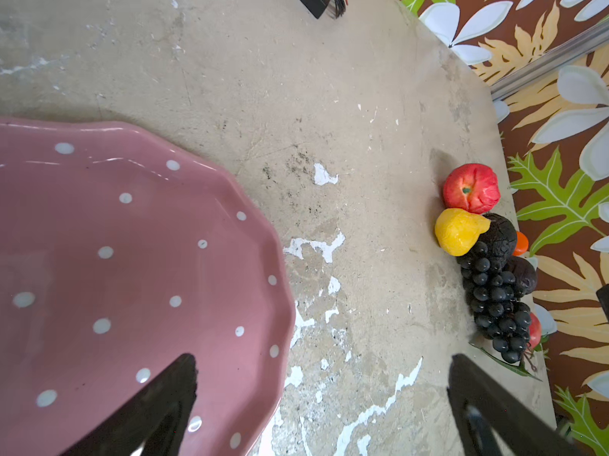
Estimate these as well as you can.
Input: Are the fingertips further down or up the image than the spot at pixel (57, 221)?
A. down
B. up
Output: A. down
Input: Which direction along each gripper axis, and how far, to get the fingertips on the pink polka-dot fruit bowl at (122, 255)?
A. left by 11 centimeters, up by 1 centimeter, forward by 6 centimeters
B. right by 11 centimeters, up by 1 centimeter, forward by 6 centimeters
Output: A. left by 11 centimeters, up by 1 centimeter, forward by 6 centimeters
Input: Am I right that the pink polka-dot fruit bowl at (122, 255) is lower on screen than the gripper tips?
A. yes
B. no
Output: B. no
